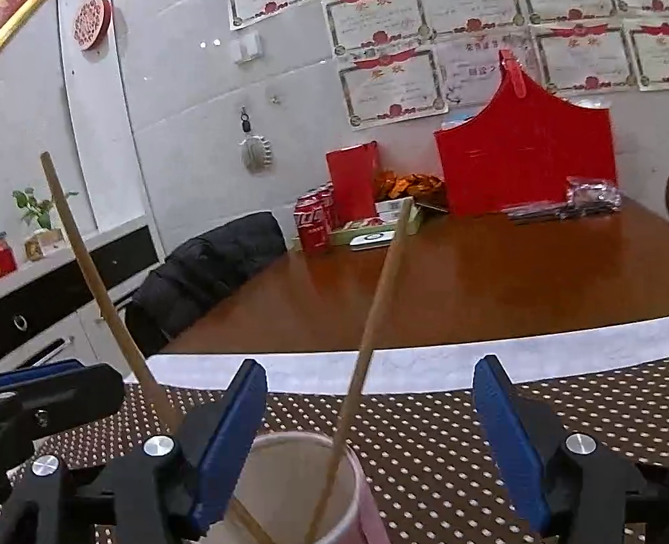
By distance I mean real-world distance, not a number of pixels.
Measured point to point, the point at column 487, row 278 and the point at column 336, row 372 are 270 millimeters apart.
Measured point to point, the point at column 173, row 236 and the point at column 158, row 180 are 216 millimeters apart.
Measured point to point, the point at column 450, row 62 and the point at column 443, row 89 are 79 millimeters apart.
